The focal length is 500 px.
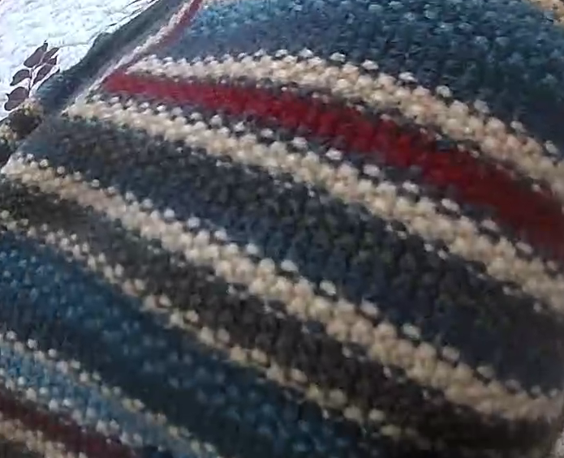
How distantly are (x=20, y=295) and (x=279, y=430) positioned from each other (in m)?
0.09

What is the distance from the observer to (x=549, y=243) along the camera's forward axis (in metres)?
0.10

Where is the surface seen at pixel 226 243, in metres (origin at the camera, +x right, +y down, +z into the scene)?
(-0.012, 0.003, 0.112)

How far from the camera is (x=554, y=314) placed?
100 mm

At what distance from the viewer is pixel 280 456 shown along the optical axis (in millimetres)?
101

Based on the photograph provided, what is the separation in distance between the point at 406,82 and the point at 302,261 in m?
0.04

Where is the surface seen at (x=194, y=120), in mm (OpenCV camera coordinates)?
(-22, -28, 124)

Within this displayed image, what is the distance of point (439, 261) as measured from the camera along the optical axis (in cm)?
9.8

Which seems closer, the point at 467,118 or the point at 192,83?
the point at 467,118

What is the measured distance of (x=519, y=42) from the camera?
0.333ft

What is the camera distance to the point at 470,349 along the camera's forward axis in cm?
9.7

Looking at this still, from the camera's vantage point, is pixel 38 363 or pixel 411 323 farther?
pixel 38 363

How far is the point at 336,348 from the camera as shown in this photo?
3.94 inches

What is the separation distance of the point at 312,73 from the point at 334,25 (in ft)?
0.05

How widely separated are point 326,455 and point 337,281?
0.123 ft

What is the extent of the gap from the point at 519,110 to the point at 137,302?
0.329ft

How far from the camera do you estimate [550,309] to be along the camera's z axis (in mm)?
100

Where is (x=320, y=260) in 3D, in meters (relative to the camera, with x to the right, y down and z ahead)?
(0.008, 0.006, 0.103)

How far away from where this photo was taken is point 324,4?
11.8cm

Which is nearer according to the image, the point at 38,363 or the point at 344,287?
the point at 344,287

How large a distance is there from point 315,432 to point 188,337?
3.6 cm
